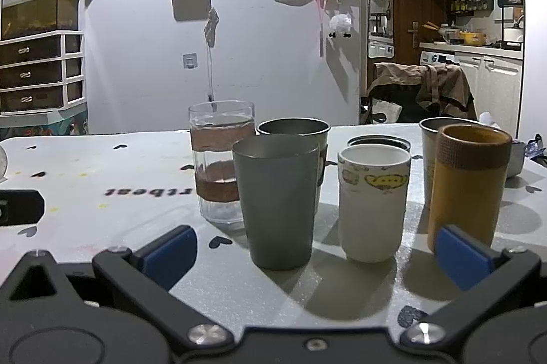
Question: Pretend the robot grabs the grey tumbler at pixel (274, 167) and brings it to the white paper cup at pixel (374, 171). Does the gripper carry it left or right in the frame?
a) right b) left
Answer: a

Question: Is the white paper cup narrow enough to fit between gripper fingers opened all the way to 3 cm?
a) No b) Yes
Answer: a

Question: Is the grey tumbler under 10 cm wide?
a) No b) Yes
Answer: b

